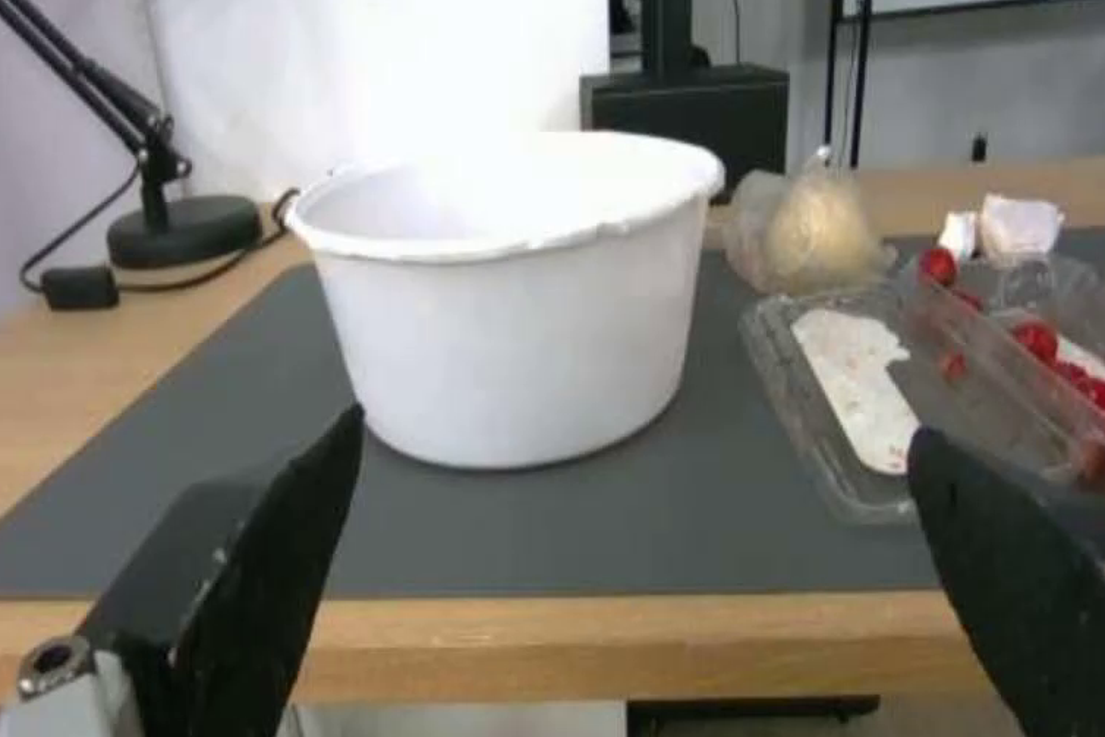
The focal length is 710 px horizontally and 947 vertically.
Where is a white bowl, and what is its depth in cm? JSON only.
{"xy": [507, 277], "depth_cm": 29.7}
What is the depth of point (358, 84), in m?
0.837
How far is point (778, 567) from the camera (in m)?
0.284
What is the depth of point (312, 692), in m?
0.283
